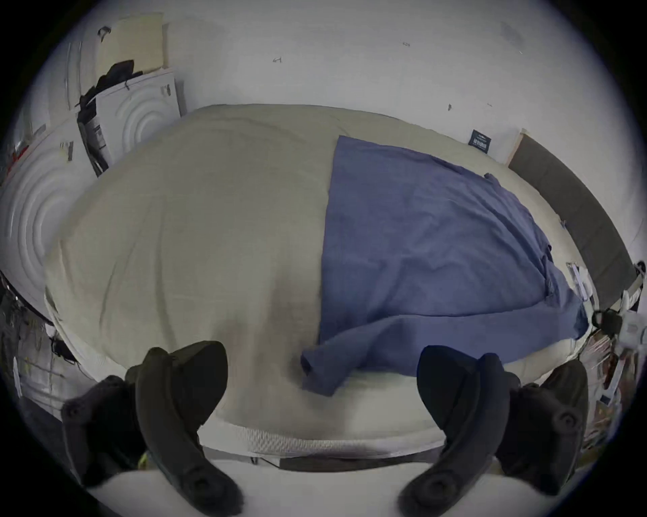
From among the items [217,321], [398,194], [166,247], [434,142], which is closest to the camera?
[217,321]

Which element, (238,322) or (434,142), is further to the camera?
(434,142)

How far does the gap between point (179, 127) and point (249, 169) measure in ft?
2.04

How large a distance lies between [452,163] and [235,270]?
62.1cm

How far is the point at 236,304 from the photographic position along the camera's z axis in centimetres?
15.6

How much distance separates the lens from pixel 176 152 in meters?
0.33

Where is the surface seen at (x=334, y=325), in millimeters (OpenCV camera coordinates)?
(9, 58, 162)

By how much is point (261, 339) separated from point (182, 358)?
0.10 meters

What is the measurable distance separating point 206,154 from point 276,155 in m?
0.16

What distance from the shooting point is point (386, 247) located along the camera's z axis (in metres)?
0.21

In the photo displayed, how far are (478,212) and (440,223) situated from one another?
0.499 feet

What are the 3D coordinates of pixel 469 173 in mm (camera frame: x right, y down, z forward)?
(394, -232, 384)

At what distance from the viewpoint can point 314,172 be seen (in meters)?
0.28

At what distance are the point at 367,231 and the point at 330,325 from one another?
11.9 cm

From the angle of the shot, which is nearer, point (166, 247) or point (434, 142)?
point (166, 247)

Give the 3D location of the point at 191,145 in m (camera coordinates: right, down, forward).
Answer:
(-0.334, -0.287, 0.350)

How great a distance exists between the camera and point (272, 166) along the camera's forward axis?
0.29 meters

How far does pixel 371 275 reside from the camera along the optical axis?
0.624 feet

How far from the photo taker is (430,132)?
2.416 feet

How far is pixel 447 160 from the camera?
44.9 cm

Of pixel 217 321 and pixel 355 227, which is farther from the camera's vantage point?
pixel 355 227

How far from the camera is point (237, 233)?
199 mm

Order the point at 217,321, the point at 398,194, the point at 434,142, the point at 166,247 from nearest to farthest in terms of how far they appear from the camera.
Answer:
the point at 217,321 < the point at 166,247 < the point at 398,194 < the point at 434,142
